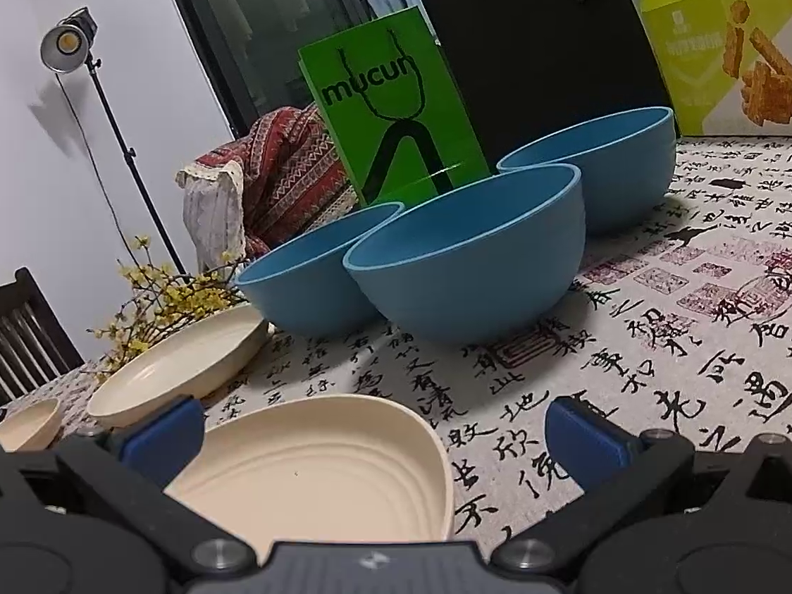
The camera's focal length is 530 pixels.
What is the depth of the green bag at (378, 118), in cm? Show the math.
True size ≈ 17.8 cm
Edge pixels: (331, 137), (455, 87)
Size in pixels = √((455 - 331)² + (137 - 87)²) = 134 px
Distance from the camera = focal length × true size / size in pixels = 530 × 17.8 / 134 = 70.4 cm
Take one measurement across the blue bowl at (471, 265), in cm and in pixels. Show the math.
True size ≈ 12.4 cm
Edge pixels: (375, 305), (583, 218)
Size in pixels = √((583 - 375)² + (305 - 218)²) = 225 px
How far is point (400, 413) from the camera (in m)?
0.217
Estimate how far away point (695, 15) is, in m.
0.427
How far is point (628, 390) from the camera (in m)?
0.205
